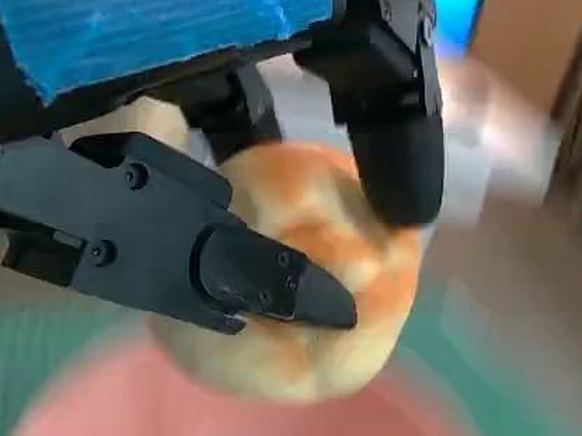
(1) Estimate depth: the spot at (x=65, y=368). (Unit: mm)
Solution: 373 millimeters.
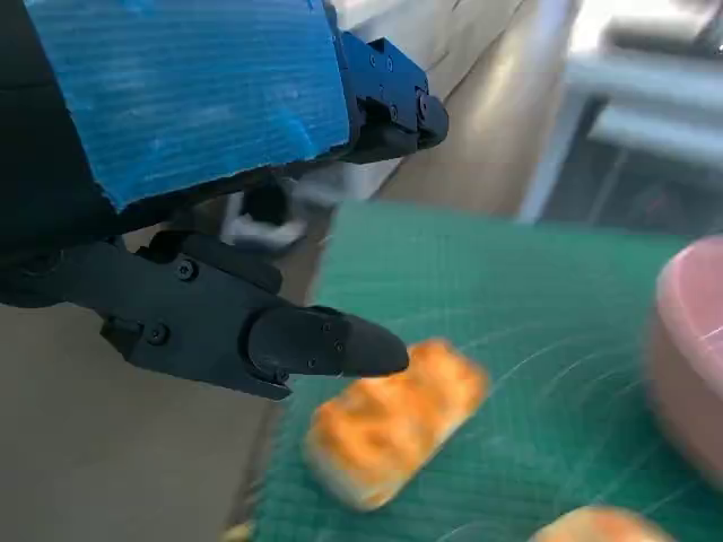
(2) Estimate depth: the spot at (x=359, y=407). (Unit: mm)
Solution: 227 millimeters.
